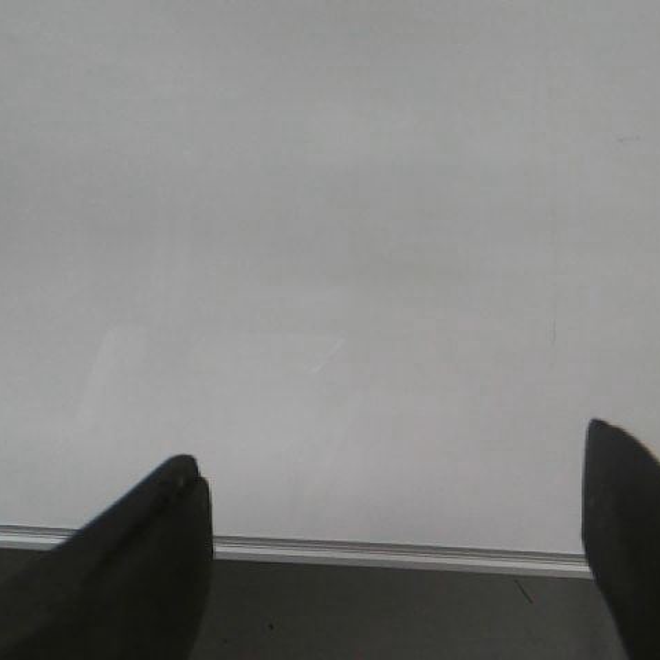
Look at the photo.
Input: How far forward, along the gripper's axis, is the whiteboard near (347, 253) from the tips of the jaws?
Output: It's 0.218 m.
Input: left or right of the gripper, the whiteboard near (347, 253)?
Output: The whiteboard near (347, 253)? left.
